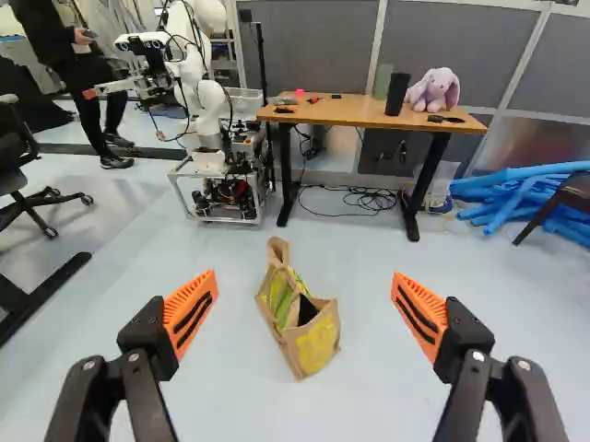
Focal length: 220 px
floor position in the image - column 220, row 396
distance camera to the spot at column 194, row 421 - 752 millimeters.
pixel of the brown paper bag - column 312, row 344
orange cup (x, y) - No orange cup visible.
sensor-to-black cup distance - 996 millimeters.
